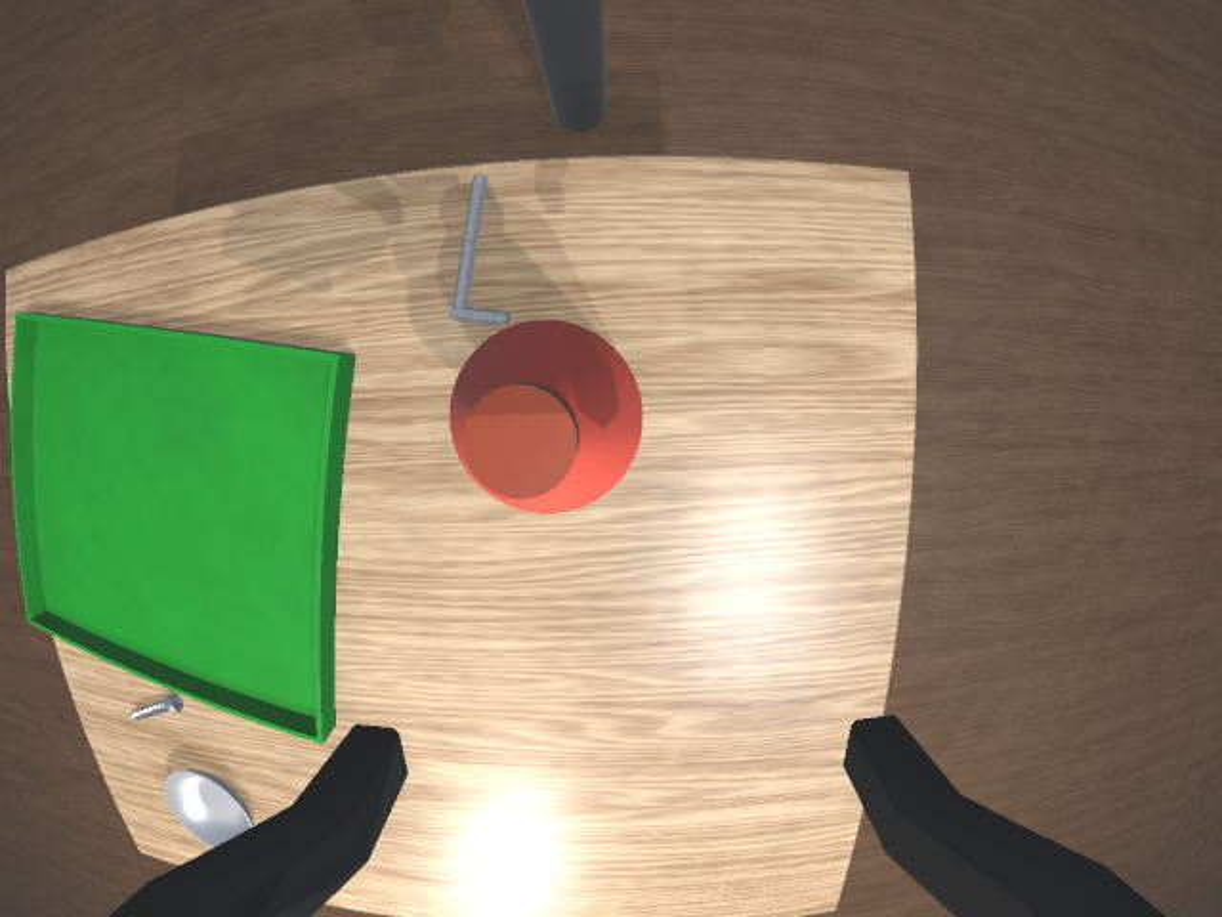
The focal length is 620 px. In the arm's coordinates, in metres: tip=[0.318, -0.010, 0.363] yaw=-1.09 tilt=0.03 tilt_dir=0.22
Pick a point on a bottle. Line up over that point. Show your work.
Bottle: at (537, 425)
Going straight down, the gripper lands at: (617, 465)
Error right in the picture ≈ -0.021 m
Error up in the picture ≈ 0.047 m
Picture right, in the arm's axes = (cos(yaw), sin(yaw)) = (cos(-1.09), sin(-1.09)) = (0.462, -0.887)
Picture up, in the arm's axes = (-sin(yaw), cos(yaw)) = (0.887, 0.462)
Move = error right × picture right + error up × picture up = -0.021 × (0.462, -0.887) + 0.047 × (0.887, 0.462) = (0.032, 0.040) m
Target = tip + move = (0.318, -0.010) + (0.032, 0.040) = (0.350, 0.030) m
Distance to move = √(0.032² + 0.040²) = 0.051 m
Lined up already (within 0.02 m)? 0.051 ≥ 0.02, so no
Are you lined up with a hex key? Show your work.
Hex key: at (468, 260)
Going straight down, the gripper lands at: (617, 465)
Error right in the picture ≈ -0.082 m
Error up in the picture ≈ 0.120 m
Picture right, in the arm's axes = (cos(yaw), sin(yaw)) = (cos(-1.09), sin(-1.09)) = (0.462, -0.887)
Picture up, in the arm's axes = (-sin(yaw), cos(yaw)) = (0.887, 0.462)
Move = error right × picture right + error up × picture up = -0.082 × (0.462, -0.887) + 0.120 × (0.887, 0.462) = (0.069, 0.128) m
Target = tip + move = (0.318, -0.010) + (0.069, 0.128) = (0.387, 0.118) m
Distance to move = √(0.069² + 0.128²) = 0.145 m
Lined up (within 0.02 m)? 0.145 ≥ 0.02, so no
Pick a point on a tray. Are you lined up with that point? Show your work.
Tray: at (184, 509)
Going straight down, the gripper lands at: (617, 465)
Error right in the picture ≈ -0.305 m
Error up in the picture ≈ -0.026 m
Picture right, in the arm's axes = (cos(yaw), sin(yaw)) = (cos(-1.09), sin(-1.09)) = (0.462, -0.887)
Picture up, in the arm's axes = (-sin(yaw), cos(yaw)) = (0.887, 0.462)
Move = error right × picture right + error up × picture up = -0.305 × (0.462, -0.887) + (-0.026) × (0.887, 0.462) = (-0.164, 0.259) m
Target = tip + move = (0.318, -0.010) + (-0.164, 0.259) = (0.154, 0.249) m
Distance to move = √((-0.164)² + 0.259²) = 0.307 m
Lined up (within 0.02 m)? 0.307 ≥ 0.02, so no
